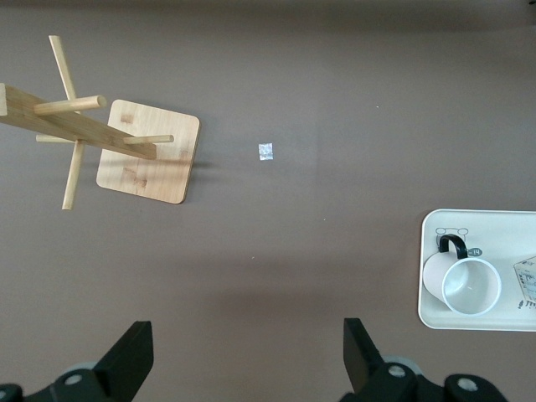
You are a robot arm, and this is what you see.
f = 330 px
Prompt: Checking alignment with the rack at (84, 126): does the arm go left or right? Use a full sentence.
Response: Relative to my fingers, the rack at (84, 126) is on my left.

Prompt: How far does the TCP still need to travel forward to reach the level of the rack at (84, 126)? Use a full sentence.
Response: Moving straight along its axis, the tool tip reaches the level of the rack at (84, 126) after 19.1 cm.

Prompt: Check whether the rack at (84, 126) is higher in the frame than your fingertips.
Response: Yes.

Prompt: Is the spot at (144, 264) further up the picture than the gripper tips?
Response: Yes.

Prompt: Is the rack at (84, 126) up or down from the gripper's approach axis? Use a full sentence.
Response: For pointing at the rack at (84, 126), the required vertical shift in the tool frame is up.

